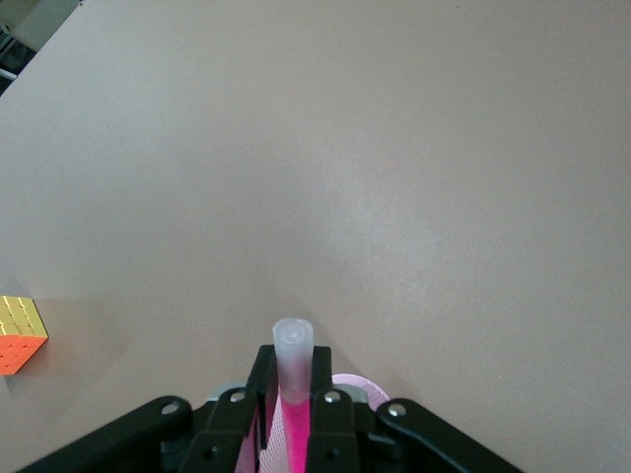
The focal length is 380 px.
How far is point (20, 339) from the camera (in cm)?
38.8
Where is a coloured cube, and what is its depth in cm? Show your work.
Pixel: (20, 336)
Edge pixels: (24, 298), (24, 364)
Apparent span = 364 - 298 = 66 px
Physical span ≈ 7.1 cm
Distance from the camera = focal length · physical span / apparent span = 380 · 7.1 / 66 = 40.9 cm
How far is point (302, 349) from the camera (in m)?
0.147
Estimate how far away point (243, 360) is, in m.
0.324
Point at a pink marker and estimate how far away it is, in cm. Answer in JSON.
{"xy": [293, 347], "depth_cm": 14.6}
